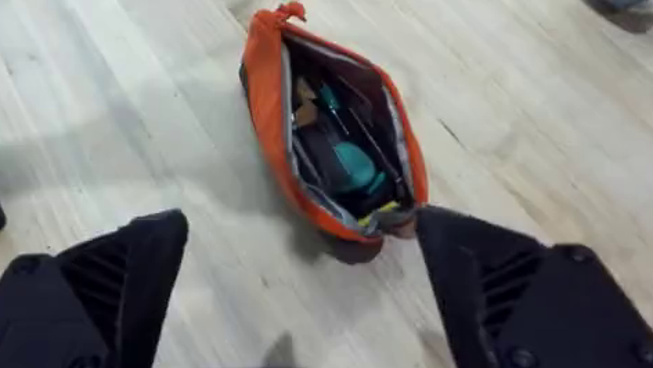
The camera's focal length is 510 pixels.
Operator: What's the camera depth reading for point x=590, y=192?
Robot: 0.433 meters
Operator: Depth check: is point x=591, y=316 in front of point x=541, y=47 from the camera's point of view? Reply YES or NO.
Robot: YES
Operator: By what amount is point x=163, y=54 deeper than point x=20, y=336?
Robot: 0.398 meters
Operator: Quick check: how far is point x=197, y=235 from point x=580, y=276?
Robot: 0.353 meters
Operator: Is point x=197, y=235 more distant from the camera than 0.6 meters? Reply YES or NO.
Robot: NO
Operator: From the camera, how far is point x=580, y=276?
Robot: 0.127 meters
